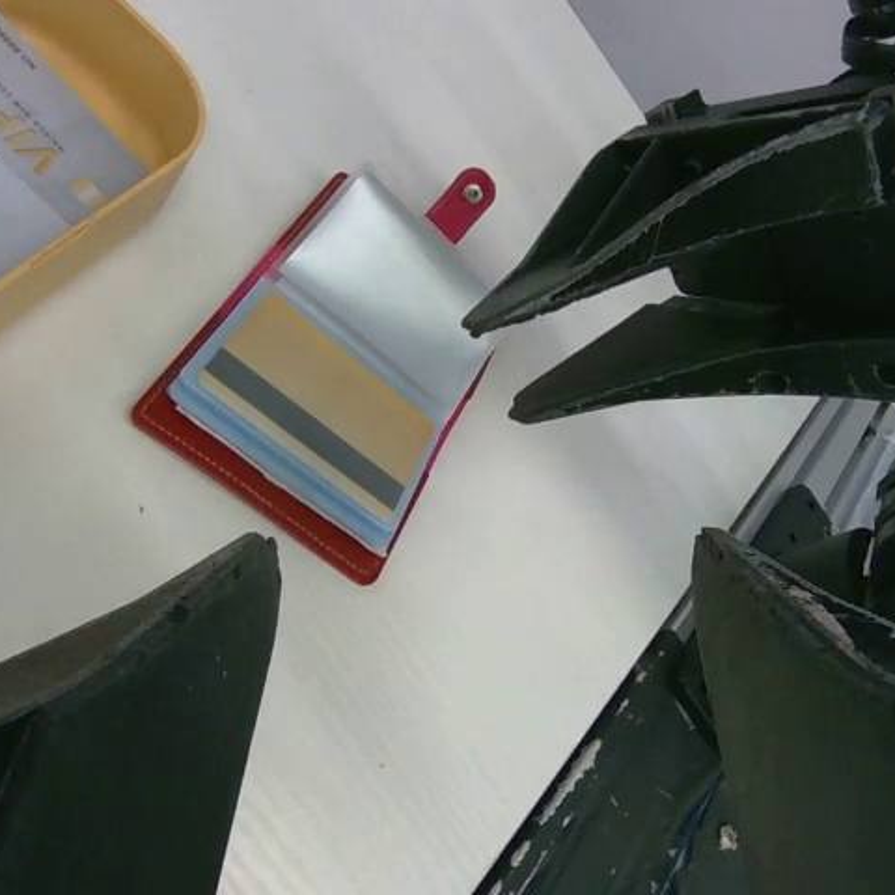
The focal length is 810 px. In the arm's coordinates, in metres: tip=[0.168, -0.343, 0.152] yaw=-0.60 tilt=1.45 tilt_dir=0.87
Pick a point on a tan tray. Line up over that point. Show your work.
Tan tray: pixel (133, 82)
Where the gripper would land: (210, 701)
Error right in the image ≈ -0.076 m
Error up in the image ≈ 0.206 m
Image right, in the arm's axes = (cos(yaw), sin(yaw)) = (cos(-0.60), sin(-0.60)) = (0.825, -0.565)
Image up, in the arm's axes = (-sin(yaw), cos(yaw)) = (0.565, 0.825)
Move = error right × image right + error up × image up = -0.076 × (0.825, -0.565) + 0.206 × (0.565, 0.825) = (0.054, 0.213) m
New position = tip + move = (0.168, -0.343) + (0.054, 0.213) = (0.222, -0.130) m
Length of the move = √(0.054² + 0.213²) = 0.220 m
Already lined up (within 0.02 m)? 0.220 ≥ 0.02, so no
